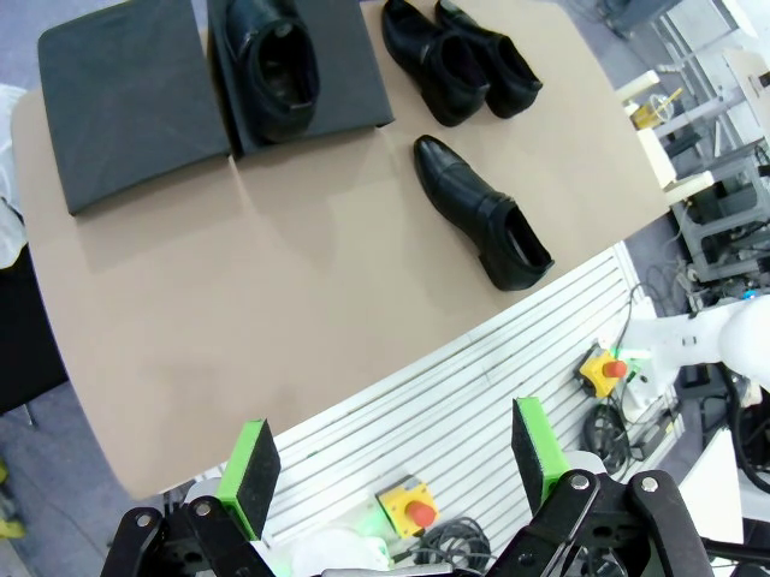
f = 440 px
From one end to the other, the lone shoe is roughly 0.270 m.
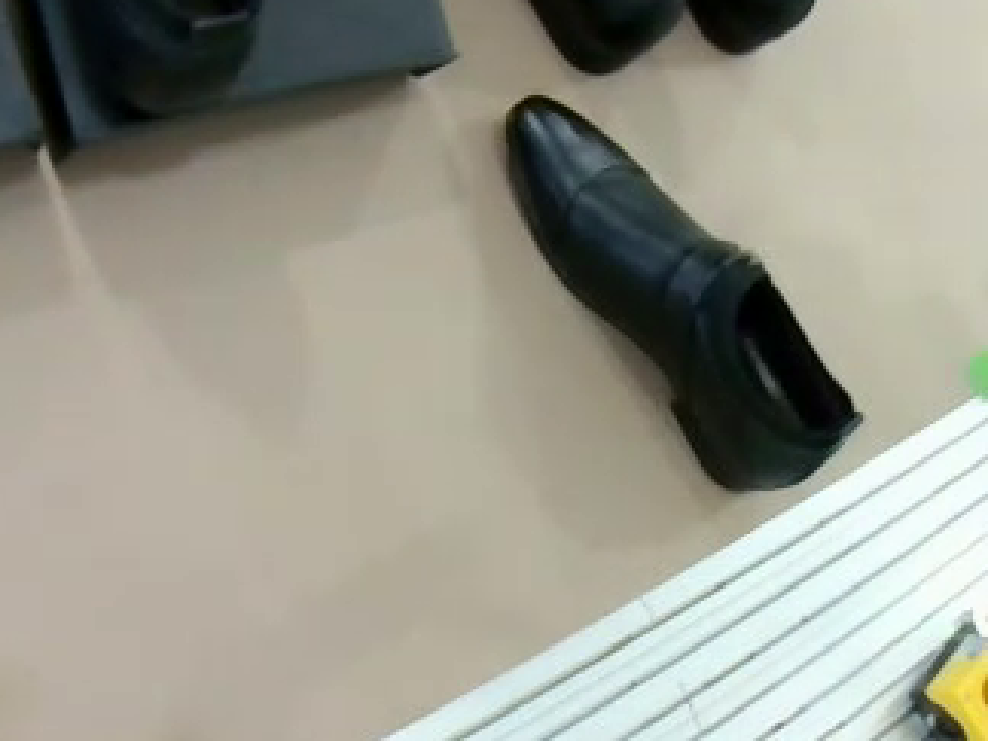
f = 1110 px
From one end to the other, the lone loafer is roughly 0.269 m.
